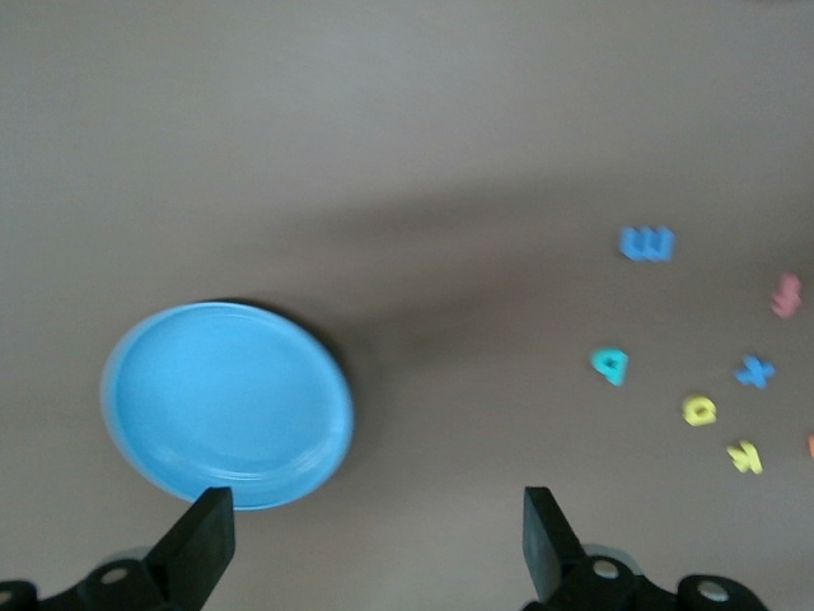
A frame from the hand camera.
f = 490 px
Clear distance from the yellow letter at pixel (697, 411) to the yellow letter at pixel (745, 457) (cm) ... 3.6 centimetres
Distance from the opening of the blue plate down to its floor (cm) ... 2.0 centimetres
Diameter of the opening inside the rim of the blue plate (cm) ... 19.0 centimetres
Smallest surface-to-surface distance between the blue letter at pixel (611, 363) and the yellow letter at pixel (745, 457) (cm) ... 13.8 centimetres
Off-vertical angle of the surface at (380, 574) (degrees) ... 90 degrees
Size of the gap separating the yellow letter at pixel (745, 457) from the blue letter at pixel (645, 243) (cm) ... 20.6 centimetres
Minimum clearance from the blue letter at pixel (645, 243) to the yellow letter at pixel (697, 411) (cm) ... 13.5 centimetres
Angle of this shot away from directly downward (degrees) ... 19 degrees
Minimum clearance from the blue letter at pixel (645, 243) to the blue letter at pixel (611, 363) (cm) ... 7.7 centimetres
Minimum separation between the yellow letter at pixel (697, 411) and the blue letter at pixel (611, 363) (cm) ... 6.7 centimetres
